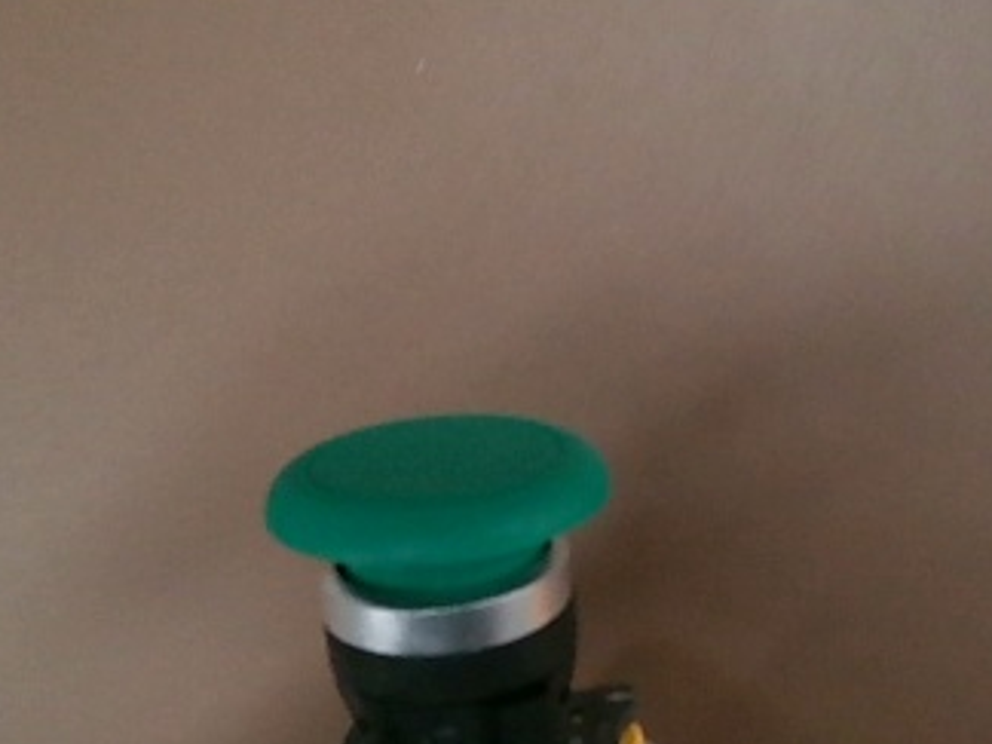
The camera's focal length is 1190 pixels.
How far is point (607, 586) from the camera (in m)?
0.38
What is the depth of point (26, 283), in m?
0.38
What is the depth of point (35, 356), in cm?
38.7
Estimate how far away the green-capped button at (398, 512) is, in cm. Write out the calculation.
Real size ≈ 3.8 cm
Edge pixels: (267, 521), (603, 500)
Apparent size = √((603 − 267)² + (521 − 500)²) = 337 px
Depth = focal length × real size ÷ apparent size = 1190 × 3.8 ÷ 337 = 13.4 cm
